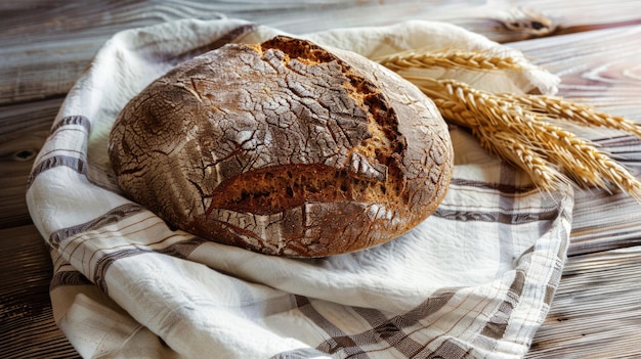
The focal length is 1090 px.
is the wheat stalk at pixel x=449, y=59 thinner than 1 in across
Yes

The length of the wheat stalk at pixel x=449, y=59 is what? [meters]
My estimate is 0.124 m.

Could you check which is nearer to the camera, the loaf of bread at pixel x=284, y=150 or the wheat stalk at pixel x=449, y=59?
The nearer one is the loaf of bread.

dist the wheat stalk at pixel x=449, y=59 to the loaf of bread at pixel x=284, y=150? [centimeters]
About 24.1 cm apart.

